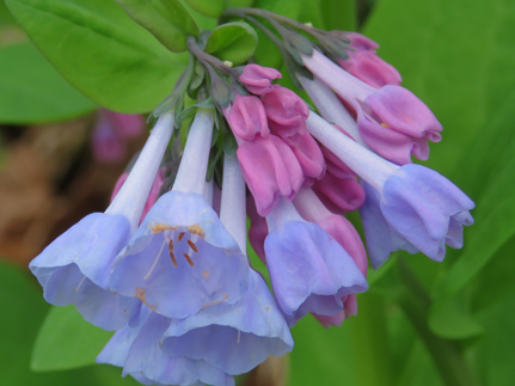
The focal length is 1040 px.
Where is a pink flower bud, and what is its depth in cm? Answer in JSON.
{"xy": [270, 171], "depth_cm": 11.7}
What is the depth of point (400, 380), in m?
0.16
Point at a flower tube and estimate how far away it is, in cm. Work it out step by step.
Pixel: (102, 244)
Endpoints: (68, 304), (171, 115)
Size in pixels = √((171 - 68)² + (304 - 115)²) = 215 px
Actual size ≈ 2.4 cm
Depth = focal length × actual size / size in pixels = 1040 × 2.4 / 215 = 11.6 cm
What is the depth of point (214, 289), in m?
0.11
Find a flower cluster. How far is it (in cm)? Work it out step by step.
Pixel: (284, 201)
Endpoints: (94, 323), (424, 104)
Size in pixels = √((424 - 94)² + (323 - 104)²) = 396 px
Actual size ≈ 4.4 cm
Depth = focal length × actual size / size in pixels = 1040 × 4.4 / 396 = 11.6 cm
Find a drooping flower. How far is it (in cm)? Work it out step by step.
Pixel: (235, 319)
Endpoints: (228, 372), (235, 157)
Size in pixels = √((235 - 228)² + (372 - 157)²) = 215 px
Actual size ≈ 2.3 cm
Depth = focal length × actual size / size in pixels = 1040 × 2.3 / 215 = 11.1 cm
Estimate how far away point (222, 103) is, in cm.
11.9
